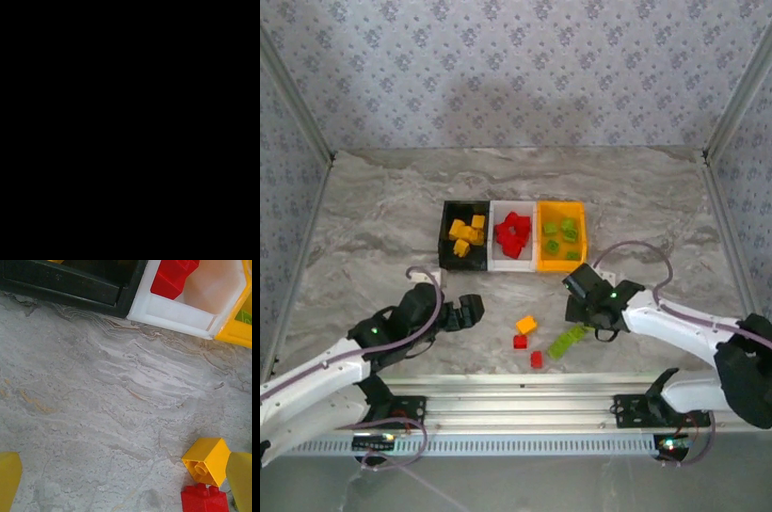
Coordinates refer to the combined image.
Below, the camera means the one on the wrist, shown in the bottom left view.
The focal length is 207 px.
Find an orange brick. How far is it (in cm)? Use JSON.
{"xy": [207, 460], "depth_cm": 20.1}
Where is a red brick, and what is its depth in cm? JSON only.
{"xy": [204, 500], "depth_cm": 19.1}
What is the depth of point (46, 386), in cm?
17.7
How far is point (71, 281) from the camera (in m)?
0.17
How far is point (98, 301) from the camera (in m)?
0.18
